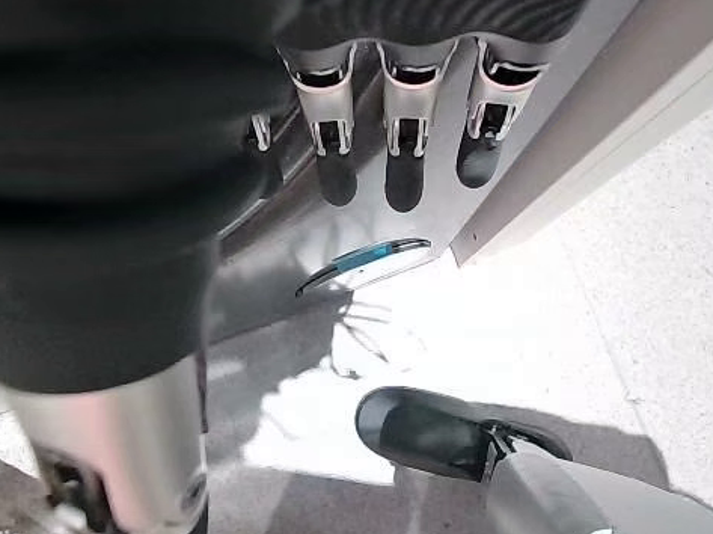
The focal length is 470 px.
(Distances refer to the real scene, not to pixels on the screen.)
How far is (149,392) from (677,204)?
598 mm

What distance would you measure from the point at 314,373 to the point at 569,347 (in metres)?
0.27

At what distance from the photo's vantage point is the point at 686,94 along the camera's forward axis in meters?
0.19

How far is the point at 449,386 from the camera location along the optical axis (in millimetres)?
495

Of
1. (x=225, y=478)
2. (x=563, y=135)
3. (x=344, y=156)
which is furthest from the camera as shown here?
(x=225, y=478)

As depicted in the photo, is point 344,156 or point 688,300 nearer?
point 344,156

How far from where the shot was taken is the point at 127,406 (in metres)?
0.07

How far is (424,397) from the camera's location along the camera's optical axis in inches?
19.34

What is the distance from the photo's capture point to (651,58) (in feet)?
0.55

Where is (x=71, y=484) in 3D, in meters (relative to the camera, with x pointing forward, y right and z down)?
(0.077, -0.049, 0.037)

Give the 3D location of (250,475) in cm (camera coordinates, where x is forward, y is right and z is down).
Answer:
(46.4, -10.7, 21.2)

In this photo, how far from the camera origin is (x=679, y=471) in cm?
47.0

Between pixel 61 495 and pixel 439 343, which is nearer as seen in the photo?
pixel 61 495

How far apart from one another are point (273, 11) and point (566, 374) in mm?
513

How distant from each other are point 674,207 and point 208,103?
23.39 inches

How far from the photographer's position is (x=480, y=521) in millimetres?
463

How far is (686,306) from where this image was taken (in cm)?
50.8

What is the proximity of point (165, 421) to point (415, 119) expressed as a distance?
0.358 ft

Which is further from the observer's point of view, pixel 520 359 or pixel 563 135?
pixel 520 359

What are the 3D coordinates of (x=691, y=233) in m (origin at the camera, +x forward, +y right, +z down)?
(0.523, 0.356, -0.035)

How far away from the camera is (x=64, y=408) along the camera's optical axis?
0.226 ft

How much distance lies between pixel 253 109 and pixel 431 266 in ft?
1.55

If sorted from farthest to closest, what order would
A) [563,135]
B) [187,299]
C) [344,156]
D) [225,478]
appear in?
[225,478]
[563,135]
[344,156]
[187,299]
